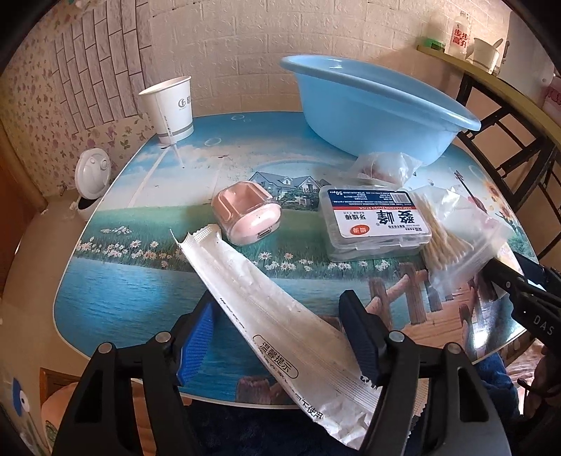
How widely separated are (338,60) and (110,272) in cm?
40.9

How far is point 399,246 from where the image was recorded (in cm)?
13.1

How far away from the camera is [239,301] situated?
11.6cm

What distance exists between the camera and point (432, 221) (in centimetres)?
13.3

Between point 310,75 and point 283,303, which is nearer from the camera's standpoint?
point 283,303

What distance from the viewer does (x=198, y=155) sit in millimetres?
224

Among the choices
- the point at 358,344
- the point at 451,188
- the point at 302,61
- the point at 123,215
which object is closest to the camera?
the point at 358,344

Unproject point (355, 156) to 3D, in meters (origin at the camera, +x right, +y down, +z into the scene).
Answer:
(0.083, -0.090, 0.215)

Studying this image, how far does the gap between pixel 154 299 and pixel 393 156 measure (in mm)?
211

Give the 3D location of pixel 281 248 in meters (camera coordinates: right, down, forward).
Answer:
(0.001, 0.007, 0.148)

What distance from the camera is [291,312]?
116 mm

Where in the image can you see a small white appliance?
(93, 179)

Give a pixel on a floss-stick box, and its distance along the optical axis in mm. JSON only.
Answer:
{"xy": [372, 225], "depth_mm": 129}

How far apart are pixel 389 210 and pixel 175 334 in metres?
0.15

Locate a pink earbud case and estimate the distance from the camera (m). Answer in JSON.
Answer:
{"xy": [245, 218], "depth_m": 0.130}

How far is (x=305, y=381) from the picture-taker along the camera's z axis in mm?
91

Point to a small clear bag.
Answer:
(382, 165)

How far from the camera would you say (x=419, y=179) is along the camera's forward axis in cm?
20.7

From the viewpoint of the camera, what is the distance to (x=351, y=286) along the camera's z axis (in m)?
0.13

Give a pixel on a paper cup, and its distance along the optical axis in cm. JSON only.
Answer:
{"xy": [172, 109], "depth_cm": 21.2}

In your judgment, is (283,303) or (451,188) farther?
(451,188)

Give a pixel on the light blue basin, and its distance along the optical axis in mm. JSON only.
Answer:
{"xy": [368, 116], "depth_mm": 157}

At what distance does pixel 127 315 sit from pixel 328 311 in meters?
0.14
